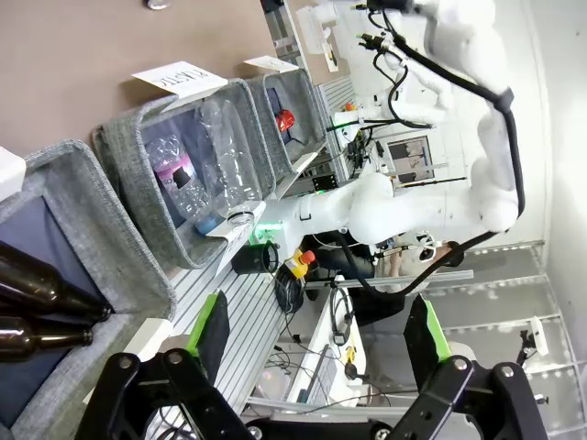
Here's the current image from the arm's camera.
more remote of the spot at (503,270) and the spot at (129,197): spot at (503,270)
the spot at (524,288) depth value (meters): 2.80
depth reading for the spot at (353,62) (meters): 2.80
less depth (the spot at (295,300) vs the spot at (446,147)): spot at (295,300)
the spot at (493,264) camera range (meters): 3.23
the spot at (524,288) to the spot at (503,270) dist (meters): 0.34
